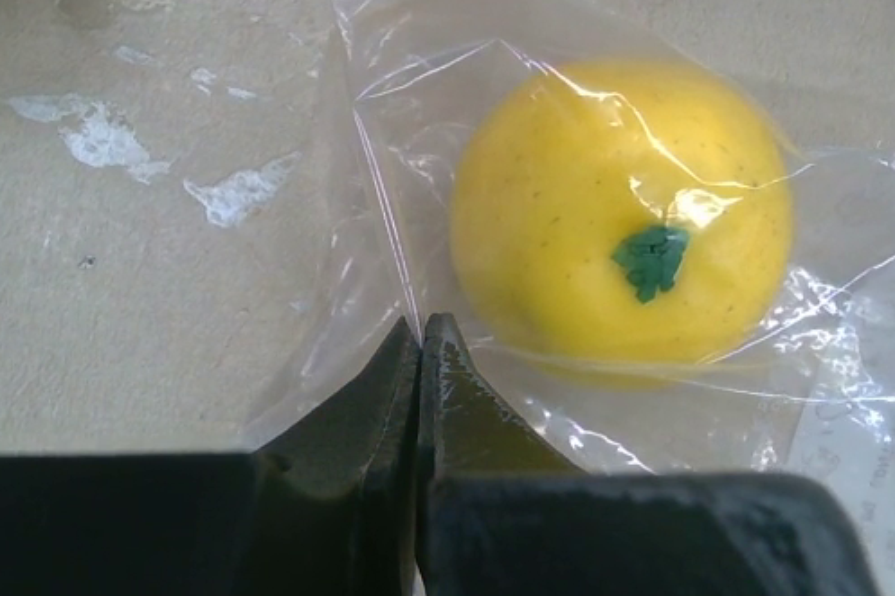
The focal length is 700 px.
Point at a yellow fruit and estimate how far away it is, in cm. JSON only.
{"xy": [622, 227], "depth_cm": 13.5}
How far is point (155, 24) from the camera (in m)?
0.188
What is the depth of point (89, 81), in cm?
18.3
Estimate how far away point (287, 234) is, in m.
0.192
